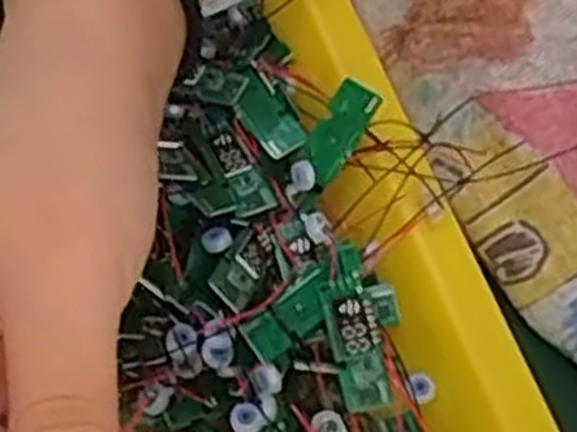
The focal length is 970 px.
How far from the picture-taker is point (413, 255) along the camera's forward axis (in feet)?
0.91

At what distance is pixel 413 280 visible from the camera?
0.28 meters

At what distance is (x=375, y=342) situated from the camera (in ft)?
0.86

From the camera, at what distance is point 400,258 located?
0.28m

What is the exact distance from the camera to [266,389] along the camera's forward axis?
0.25 m

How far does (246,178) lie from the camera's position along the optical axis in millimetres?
276

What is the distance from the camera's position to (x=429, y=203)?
10.82 inches

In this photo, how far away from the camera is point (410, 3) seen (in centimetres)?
31.1
